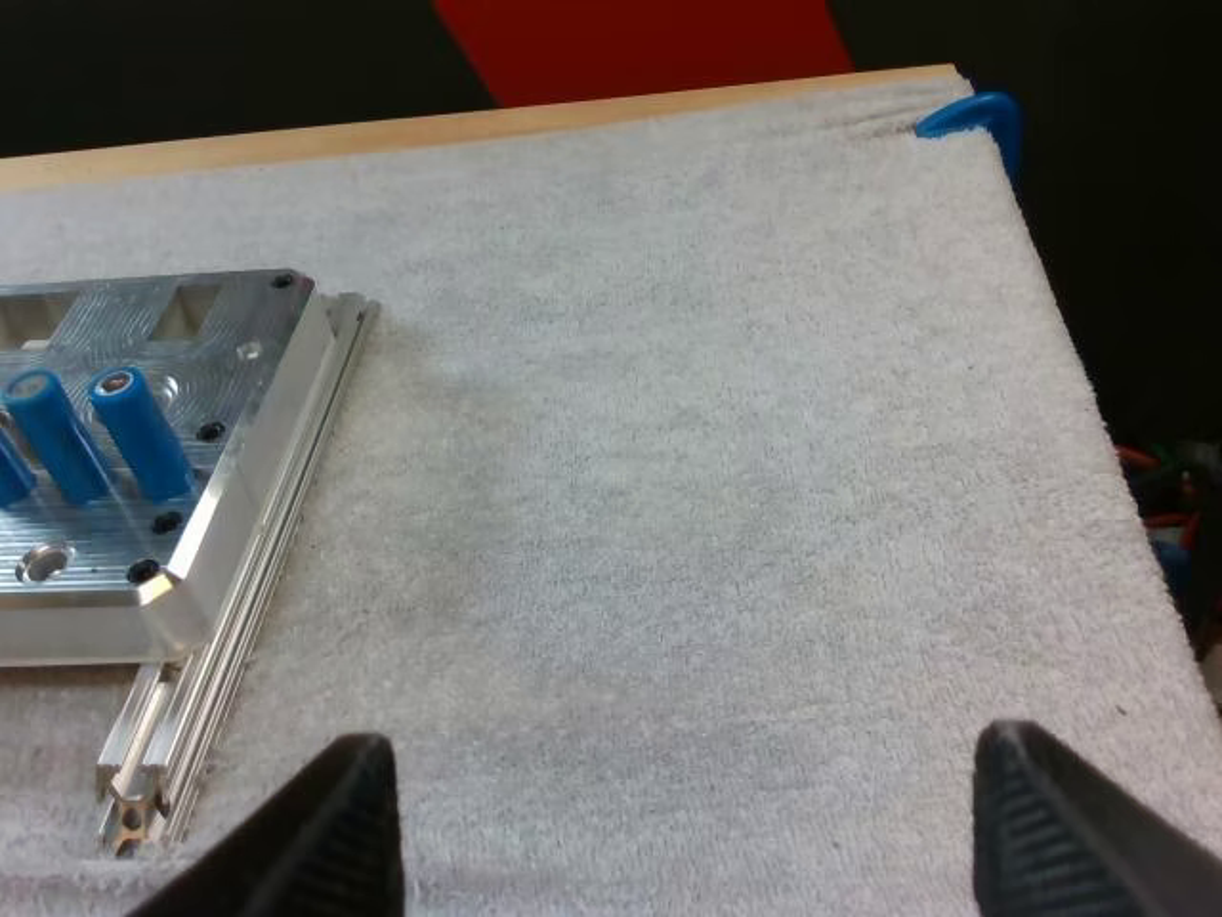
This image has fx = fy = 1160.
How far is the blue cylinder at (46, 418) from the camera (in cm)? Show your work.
Actual span ≈ 4.8 cm
Edge pixels: (21, 375), (92, 497)
Span in pixels = sqrt((92 - 21)^2 + (497 - 375)^2) = 141 px
Distance = focal length * actual span / span in pixels = 1160 * 4.8 / 141 = 39.5 cm
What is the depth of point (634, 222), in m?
0.607
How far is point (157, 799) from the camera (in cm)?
37.2
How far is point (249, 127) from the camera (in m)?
1.066
